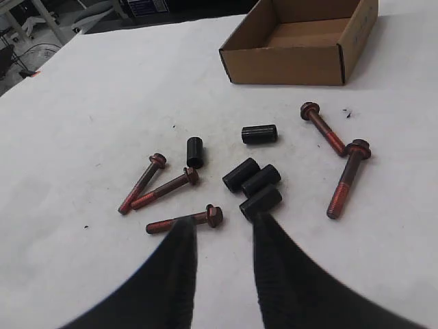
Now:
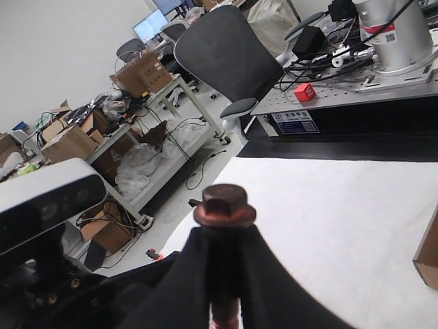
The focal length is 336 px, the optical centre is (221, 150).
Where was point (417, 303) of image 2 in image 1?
[222, 90]
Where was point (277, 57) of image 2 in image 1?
out of view
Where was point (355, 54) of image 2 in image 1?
out of view
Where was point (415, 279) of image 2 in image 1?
[224, 78]
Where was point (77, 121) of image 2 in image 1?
out of view
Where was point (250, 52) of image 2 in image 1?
out of view
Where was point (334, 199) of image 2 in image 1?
[170, 46]
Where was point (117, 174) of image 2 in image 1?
out of view
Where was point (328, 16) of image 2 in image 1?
out of view
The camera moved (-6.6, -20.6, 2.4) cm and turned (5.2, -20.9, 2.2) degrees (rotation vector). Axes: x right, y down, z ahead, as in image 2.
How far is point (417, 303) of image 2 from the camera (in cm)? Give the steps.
Same point in image 1: (222, 90)
Lens distortion: small
Corrected for the turn = (222, 90) rotated by (-5.2, 20.9, -2.2) degrees = (348, 116)
Disparity in y = 116 - 303 = -187 px
Pixels from centre = 116 - 150 = -34 px
Depth = (focal length * move down - pixels from centre * move ahead) / disparity = (336 * (-20.6) - (-34) * 2.4) / (-187) = (-6921.6 - (-81.6)) / (-187) = -6840 / (-187) = 36.6 cm
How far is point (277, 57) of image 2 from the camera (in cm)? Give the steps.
Same point in image 1: out of view, so can't triangulate
Depth ≈ 169.9 cm
